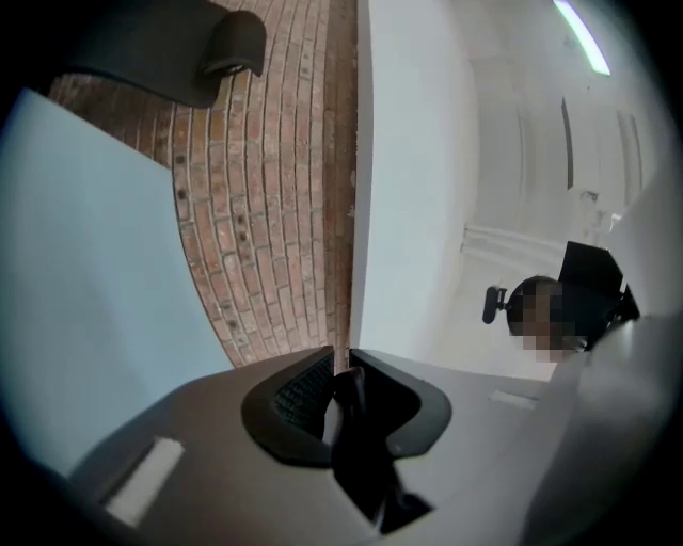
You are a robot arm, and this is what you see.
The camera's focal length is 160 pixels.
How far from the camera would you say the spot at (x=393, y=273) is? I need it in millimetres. Roughly 808 millimetres from the viewpoint.
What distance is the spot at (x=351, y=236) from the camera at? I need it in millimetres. Estimated at 754 millimetres.
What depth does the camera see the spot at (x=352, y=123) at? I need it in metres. It's 0.545 metres away.
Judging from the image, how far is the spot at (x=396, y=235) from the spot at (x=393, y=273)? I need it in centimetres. I get 20.1 centimetres.
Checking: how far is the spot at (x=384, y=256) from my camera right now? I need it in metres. It's roughly 0.725 metres from the lens.
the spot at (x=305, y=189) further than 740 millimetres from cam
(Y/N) N
